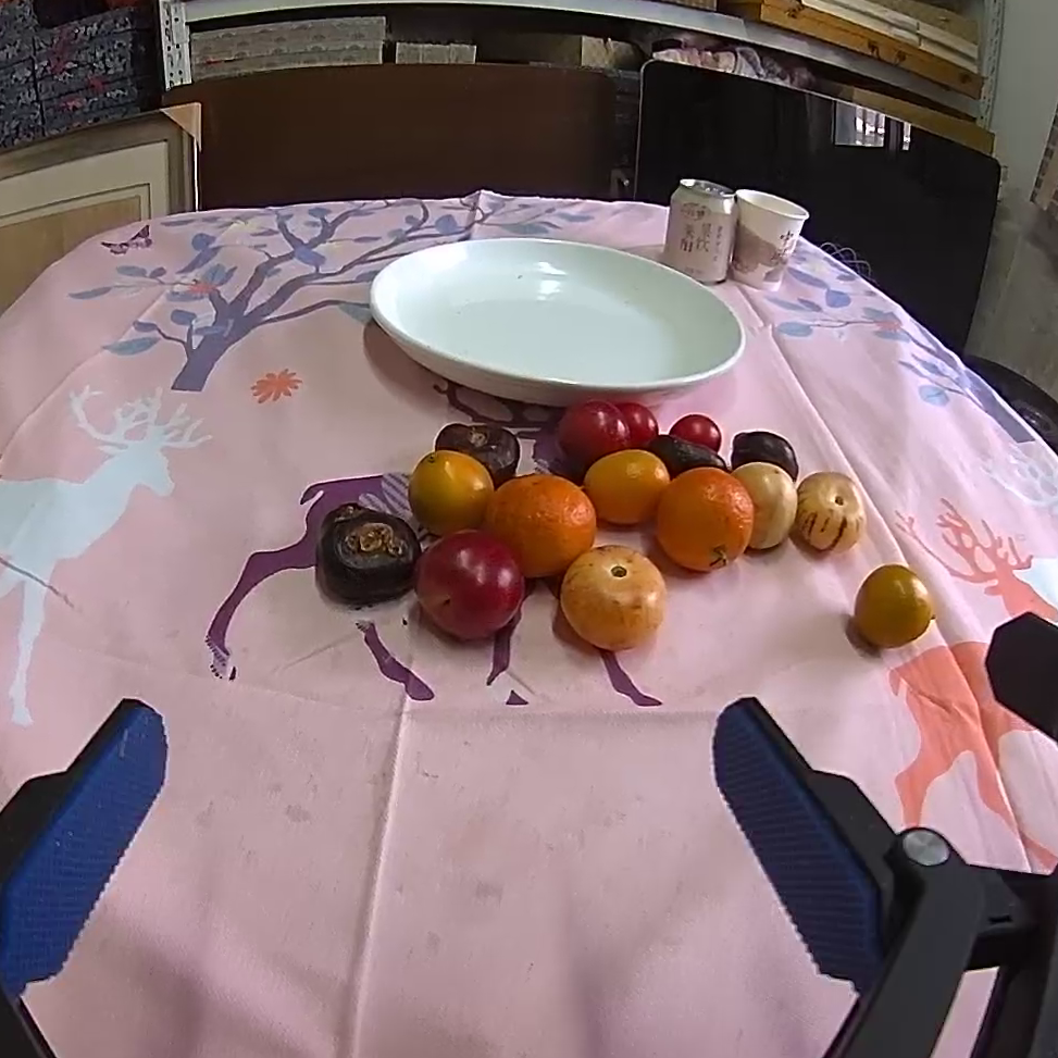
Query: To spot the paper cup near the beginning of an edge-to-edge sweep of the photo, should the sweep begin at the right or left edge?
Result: right
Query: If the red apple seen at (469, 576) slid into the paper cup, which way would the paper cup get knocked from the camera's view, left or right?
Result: right
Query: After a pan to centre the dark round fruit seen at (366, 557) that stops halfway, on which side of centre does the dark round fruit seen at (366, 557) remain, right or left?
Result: left
